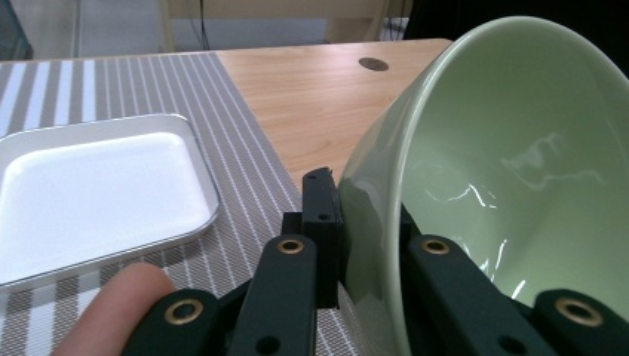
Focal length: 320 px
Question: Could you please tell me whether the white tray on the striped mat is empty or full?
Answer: The white tray is empty.

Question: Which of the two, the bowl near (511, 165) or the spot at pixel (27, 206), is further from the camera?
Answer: The spot at pixel (27, 206).

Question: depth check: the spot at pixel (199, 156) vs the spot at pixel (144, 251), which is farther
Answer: The spot at pixel (199, 156).

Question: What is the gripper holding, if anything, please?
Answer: A light green bowl

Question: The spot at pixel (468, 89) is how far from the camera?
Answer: 10.2 centimetres.

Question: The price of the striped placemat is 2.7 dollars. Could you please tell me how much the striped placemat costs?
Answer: The striped placemat costs 2.7 dollars.

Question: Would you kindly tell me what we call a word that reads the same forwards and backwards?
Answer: A palindrome

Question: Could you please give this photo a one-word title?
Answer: Tableware

